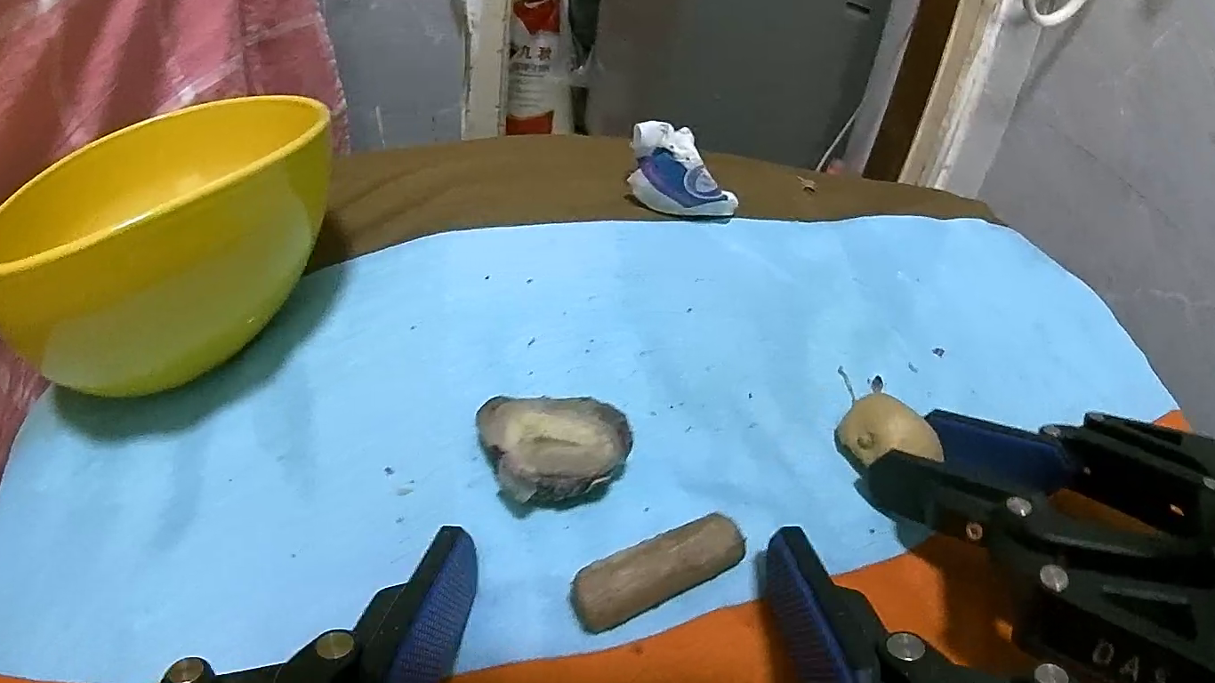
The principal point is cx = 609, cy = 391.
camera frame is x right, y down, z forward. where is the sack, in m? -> [-0.207, -0.894, 1.262]
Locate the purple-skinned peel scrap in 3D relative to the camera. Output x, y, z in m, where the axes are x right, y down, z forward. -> [-0.015, 0.013, 0.126]
